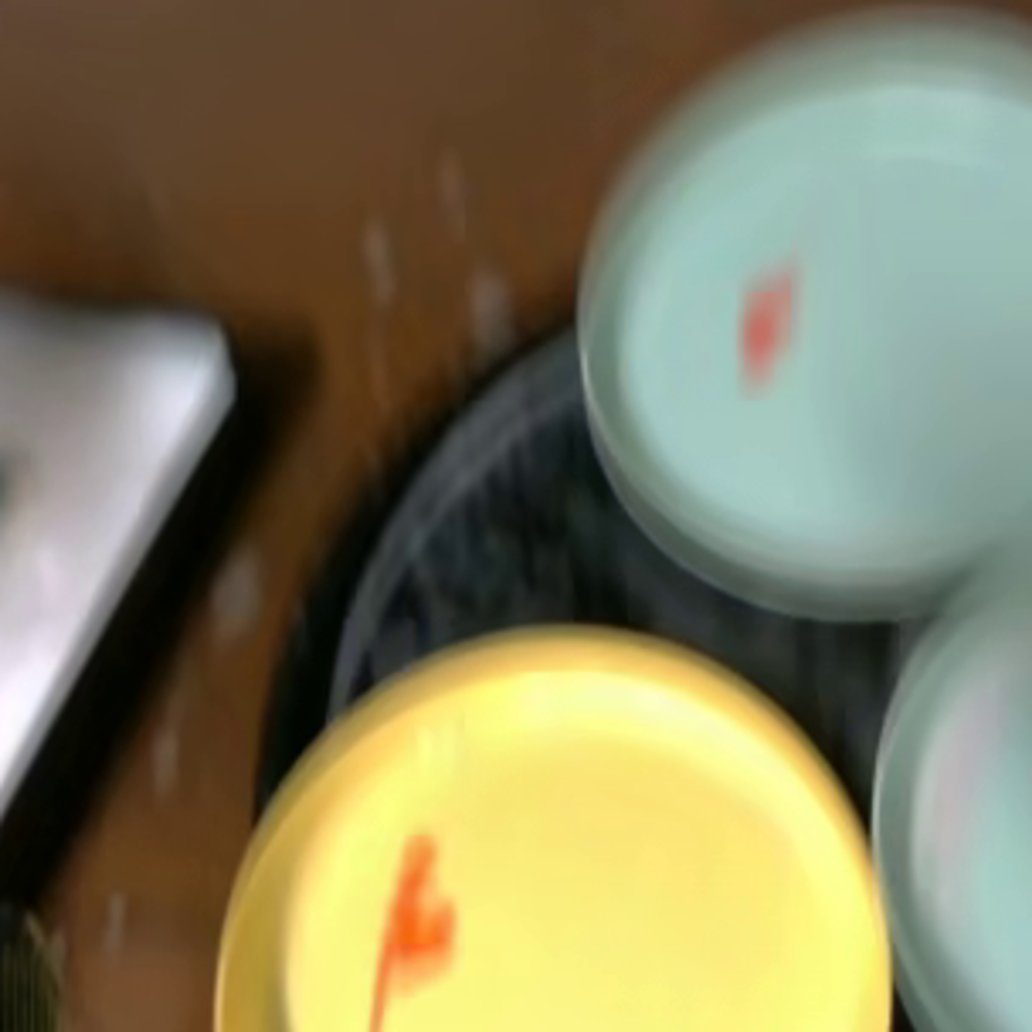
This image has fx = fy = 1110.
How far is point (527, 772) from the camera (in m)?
0.35
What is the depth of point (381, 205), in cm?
48.4
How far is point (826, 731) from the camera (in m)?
0.34
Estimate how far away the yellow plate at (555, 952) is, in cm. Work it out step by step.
True size ≈ 18.7 cm
Edges: (232, 908), (880, 908)
Apparent size = 880 - 232 = 648 px
Depth = focal length · true size / apparent size = 1110 · 18.7 / 648 = 32.0 cm
